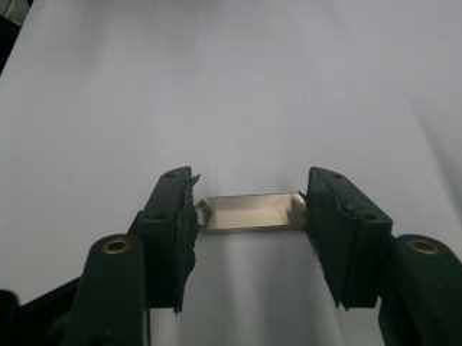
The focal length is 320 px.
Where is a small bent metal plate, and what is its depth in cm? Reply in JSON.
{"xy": [250, 212], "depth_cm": 10.9}
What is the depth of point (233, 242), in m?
0.107
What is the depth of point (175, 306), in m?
0.073
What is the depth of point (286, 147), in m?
0.127
